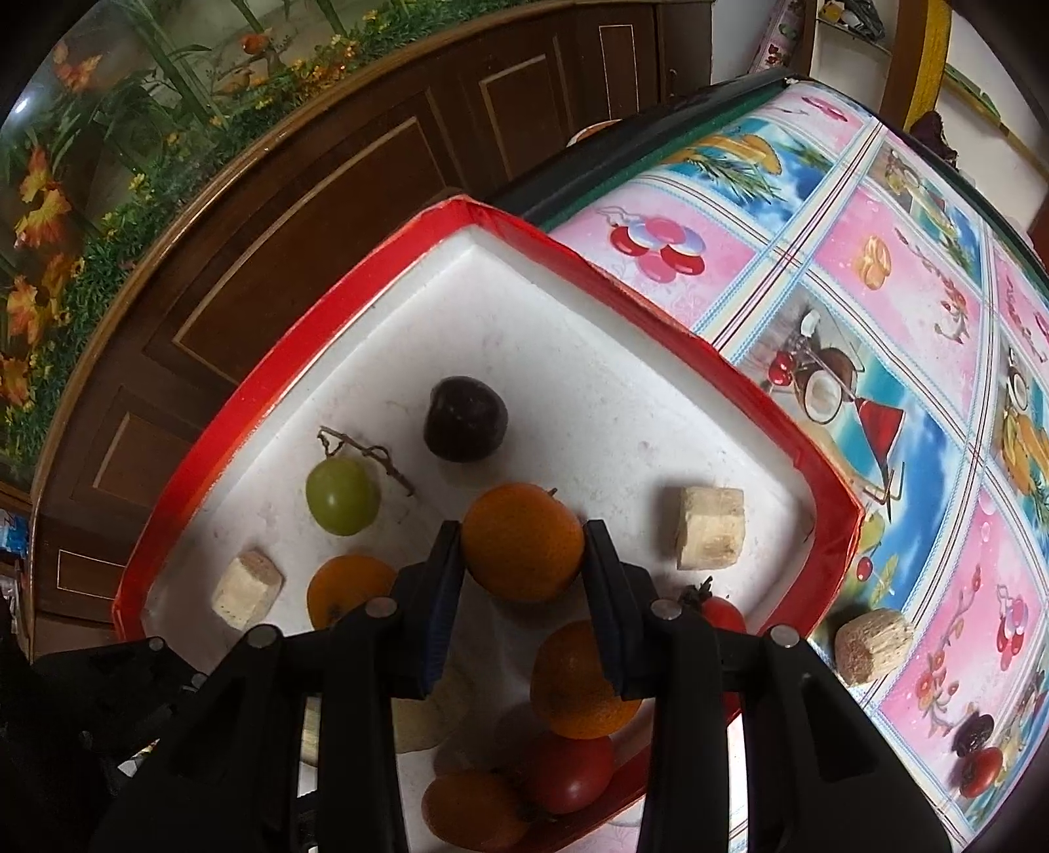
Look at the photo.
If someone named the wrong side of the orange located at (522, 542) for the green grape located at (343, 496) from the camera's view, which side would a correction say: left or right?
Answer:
left
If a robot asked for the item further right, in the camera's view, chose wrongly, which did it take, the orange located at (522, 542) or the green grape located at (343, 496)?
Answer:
the green grape
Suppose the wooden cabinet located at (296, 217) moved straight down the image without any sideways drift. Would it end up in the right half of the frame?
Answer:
no
